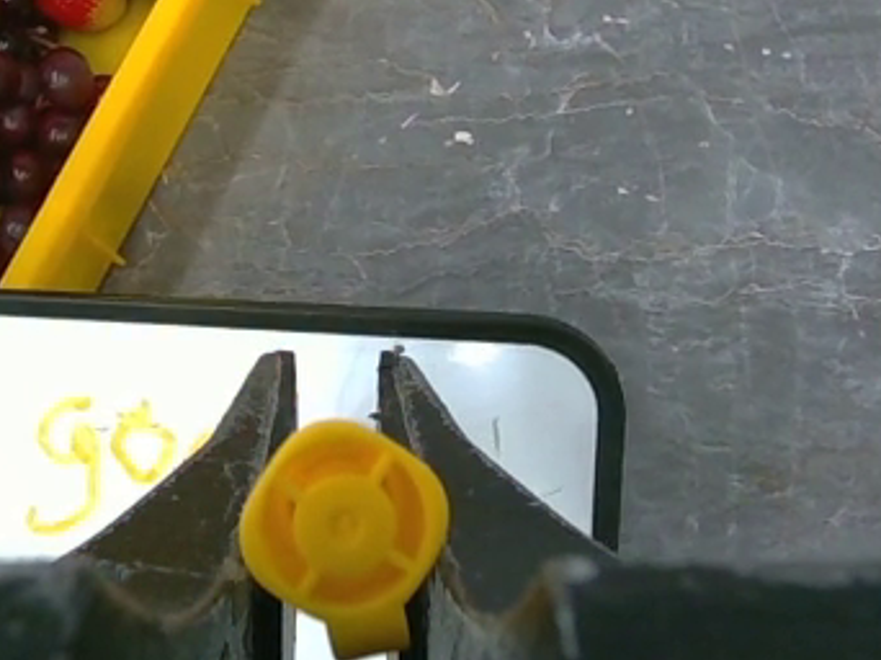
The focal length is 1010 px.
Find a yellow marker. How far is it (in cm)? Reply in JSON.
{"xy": [343, 529], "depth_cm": 8.1}
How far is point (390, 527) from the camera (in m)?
0.082
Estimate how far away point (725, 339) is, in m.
0.341
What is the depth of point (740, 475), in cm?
32.4
